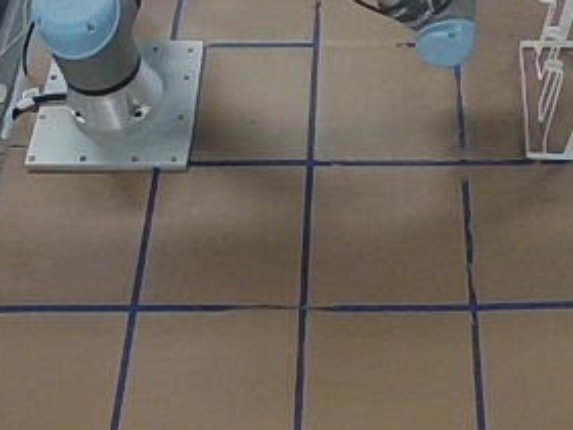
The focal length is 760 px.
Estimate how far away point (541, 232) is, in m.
1.117
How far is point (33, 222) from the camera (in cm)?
113.0
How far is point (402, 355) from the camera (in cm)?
102.7
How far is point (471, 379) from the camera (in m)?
1.009
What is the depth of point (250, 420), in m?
0.986
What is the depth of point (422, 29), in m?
0.954
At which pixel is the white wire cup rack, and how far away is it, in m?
(563, 115), 1.205 m
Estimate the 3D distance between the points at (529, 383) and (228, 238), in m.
0.476
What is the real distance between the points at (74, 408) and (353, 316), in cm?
38.6
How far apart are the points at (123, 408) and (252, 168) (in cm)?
39.6
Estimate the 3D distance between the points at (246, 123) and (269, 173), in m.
0.103
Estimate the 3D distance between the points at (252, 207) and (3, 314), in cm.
37.7
